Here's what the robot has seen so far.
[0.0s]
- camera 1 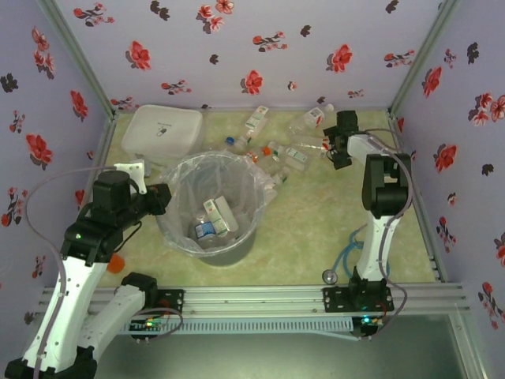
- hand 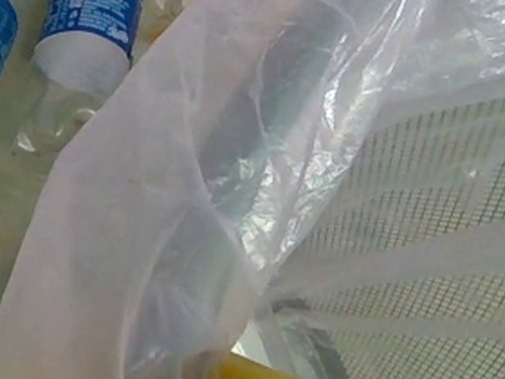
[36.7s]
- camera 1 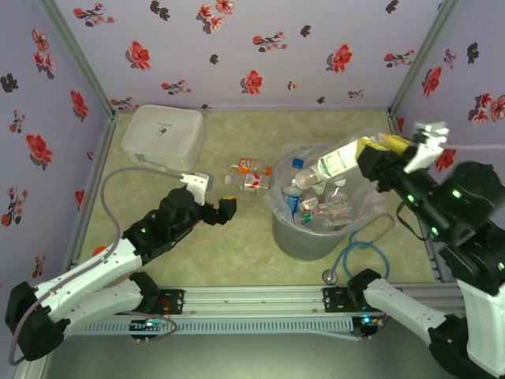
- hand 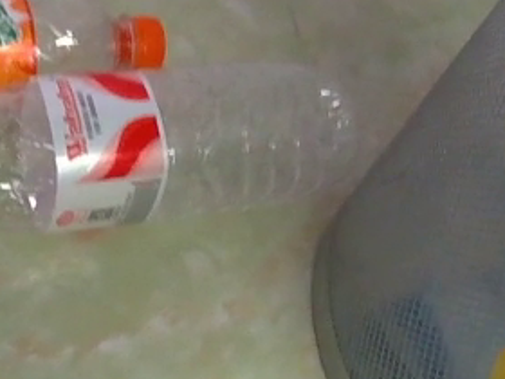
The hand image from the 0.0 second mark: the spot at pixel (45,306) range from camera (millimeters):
71
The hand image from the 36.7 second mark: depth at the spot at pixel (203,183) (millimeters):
311
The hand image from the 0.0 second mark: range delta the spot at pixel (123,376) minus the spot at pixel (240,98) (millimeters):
-23
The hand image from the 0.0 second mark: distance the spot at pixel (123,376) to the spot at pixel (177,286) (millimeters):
12
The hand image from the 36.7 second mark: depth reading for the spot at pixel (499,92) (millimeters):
263
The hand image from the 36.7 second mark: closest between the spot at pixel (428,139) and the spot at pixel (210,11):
spot at pixel (428,139)
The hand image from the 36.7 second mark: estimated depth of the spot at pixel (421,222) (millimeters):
296
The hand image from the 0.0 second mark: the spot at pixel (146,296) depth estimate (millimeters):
74
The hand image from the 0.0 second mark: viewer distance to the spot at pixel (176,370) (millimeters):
72
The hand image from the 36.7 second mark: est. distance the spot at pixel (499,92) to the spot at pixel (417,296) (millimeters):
84
